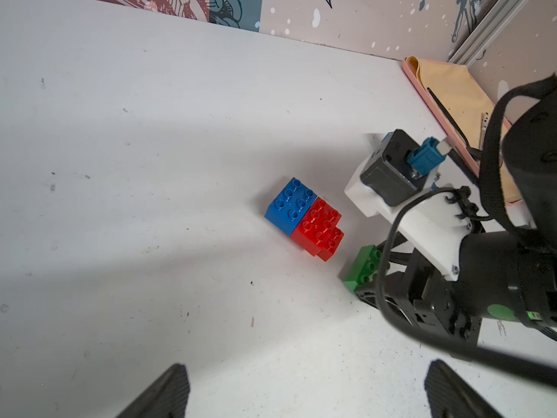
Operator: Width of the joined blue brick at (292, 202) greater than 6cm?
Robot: nope
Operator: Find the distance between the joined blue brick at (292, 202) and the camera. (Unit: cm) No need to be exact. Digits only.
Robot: 27
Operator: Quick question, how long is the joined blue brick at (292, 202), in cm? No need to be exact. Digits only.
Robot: 5
